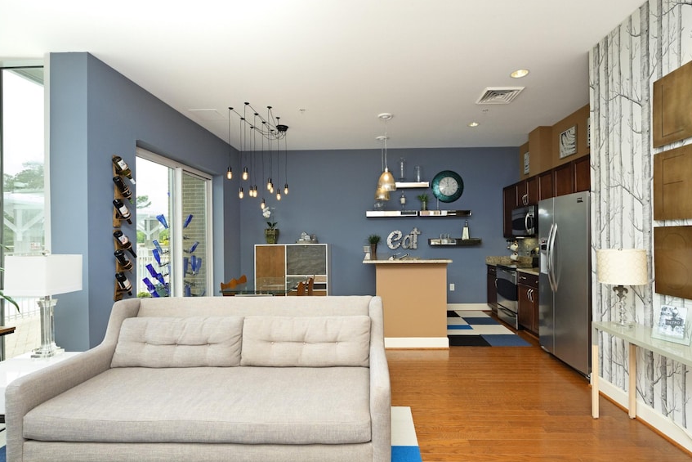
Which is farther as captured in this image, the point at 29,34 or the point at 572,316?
the point at 572,316

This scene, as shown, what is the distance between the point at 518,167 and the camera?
719 centimetres

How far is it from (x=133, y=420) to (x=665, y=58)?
151 inches

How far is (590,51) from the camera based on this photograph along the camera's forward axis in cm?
344

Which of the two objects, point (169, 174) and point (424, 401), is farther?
point (169, 174)

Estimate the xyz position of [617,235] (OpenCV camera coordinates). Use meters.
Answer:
(2.17, 0.04, 3.12)

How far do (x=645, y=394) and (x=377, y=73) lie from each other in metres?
3.46

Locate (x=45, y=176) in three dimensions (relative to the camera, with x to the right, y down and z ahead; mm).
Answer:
(-2522, -460, 3481)

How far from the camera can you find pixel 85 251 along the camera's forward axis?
3.45 m

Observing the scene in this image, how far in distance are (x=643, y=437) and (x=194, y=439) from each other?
282cm

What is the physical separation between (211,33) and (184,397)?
104 inches

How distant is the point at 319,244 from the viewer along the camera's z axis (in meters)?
7.19

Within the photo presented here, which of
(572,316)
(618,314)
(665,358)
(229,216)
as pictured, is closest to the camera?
(665,358)

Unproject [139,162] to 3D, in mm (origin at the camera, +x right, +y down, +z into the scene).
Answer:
(-2295, -764, 4571)

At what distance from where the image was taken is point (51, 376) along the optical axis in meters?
2.29

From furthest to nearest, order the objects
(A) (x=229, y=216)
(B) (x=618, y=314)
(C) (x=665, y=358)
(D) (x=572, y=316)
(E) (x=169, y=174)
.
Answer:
(A) (x=229, y=216), (E) (x=169, y=174), (D) (x=572, y=316), (B) (x=618, y=314), (C) (x=665, y=358)

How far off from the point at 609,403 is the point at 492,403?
37.5 inches

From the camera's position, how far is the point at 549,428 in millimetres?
2750

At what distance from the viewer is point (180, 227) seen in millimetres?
5553

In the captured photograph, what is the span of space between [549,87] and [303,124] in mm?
3162

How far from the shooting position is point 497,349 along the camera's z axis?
186 inches

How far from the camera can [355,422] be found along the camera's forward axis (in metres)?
1.98

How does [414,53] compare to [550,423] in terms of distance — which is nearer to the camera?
[550,423]
